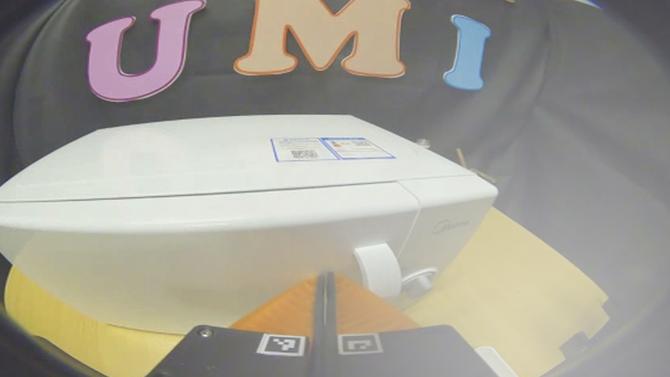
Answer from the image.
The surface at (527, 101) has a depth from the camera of 52.1 centimeters.
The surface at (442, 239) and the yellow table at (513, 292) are 30.3 centimeters apart.
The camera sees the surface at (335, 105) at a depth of 51.2 centimeters.
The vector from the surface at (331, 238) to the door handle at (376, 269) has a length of 3.5 centimeters.
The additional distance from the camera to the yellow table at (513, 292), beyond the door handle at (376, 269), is 18.0 centimeters.
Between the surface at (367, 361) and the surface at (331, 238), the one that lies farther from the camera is the surface at (331, 238).
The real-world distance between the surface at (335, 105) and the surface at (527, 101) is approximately 54.9 centimeters.
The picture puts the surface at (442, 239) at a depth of 18.3 centimeters.
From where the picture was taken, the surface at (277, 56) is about 41.3 centimeters away.
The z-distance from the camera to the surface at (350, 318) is 9.7 centimeters.
